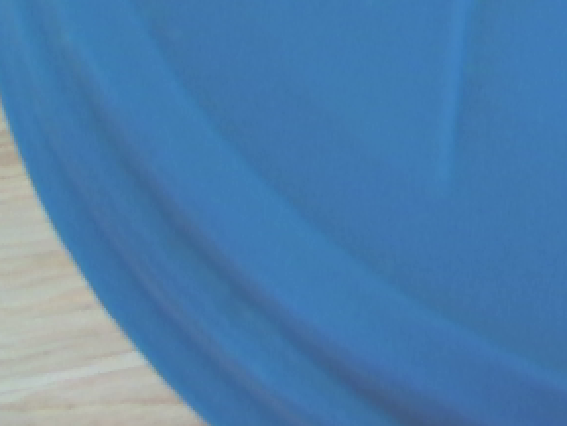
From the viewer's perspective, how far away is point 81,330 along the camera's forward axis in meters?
0.28

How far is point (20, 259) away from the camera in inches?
11.52

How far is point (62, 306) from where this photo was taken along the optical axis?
28.7cm

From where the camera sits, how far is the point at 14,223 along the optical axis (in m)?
0.30
